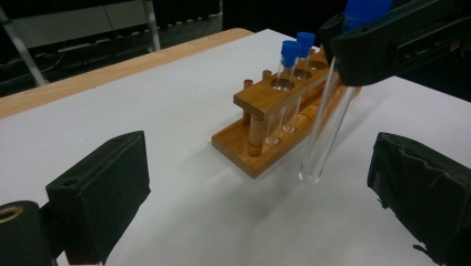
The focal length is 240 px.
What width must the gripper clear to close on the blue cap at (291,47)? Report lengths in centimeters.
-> 1.5 centimeters
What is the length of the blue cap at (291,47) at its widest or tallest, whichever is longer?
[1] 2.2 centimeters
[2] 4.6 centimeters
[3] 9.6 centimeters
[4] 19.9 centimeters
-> [1]
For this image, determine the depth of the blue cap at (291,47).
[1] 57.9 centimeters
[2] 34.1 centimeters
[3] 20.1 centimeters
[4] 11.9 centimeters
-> [3]
